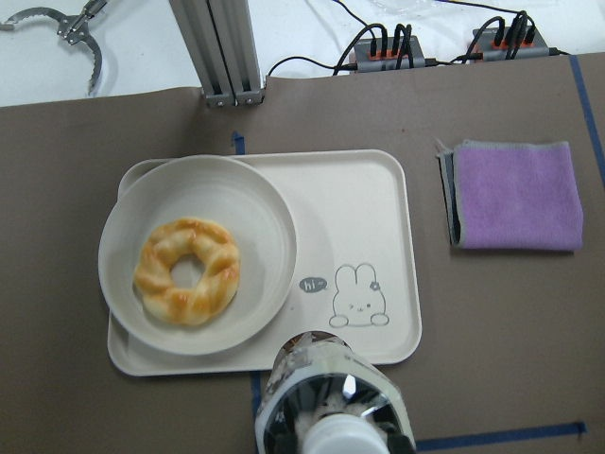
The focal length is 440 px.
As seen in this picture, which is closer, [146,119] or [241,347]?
[241,347]

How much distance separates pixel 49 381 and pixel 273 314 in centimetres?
23.3

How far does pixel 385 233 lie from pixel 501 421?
8.31 inches

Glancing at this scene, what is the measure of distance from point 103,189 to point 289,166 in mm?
207

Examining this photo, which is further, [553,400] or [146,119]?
[146,119]

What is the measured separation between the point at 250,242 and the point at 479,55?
418 millimetres

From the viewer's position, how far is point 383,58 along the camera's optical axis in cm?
60.3

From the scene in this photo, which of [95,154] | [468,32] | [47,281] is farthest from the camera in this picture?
[468,32]

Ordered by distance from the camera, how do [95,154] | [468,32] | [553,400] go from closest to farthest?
[553,400] < [95,154] < [468,32]

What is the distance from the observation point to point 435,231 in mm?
465

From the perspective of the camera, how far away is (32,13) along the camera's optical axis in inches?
25.91

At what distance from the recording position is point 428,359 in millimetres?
431

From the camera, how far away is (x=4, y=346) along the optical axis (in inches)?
17.28

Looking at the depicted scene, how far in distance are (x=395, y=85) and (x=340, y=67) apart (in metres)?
0.116

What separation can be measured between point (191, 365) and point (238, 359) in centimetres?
4.6

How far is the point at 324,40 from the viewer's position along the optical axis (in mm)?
652

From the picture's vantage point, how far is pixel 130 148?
0.495 m

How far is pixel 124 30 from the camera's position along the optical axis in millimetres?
660

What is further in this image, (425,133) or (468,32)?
(468,32)

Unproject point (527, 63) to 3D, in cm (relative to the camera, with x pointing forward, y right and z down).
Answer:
(51.9, 26.5, -19.2)

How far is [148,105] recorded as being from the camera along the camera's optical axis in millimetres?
508

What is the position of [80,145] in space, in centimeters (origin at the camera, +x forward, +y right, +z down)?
(49.7, -25.4, -9.2)

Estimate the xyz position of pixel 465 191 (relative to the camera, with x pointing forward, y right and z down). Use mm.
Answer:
(466, 172, -36)
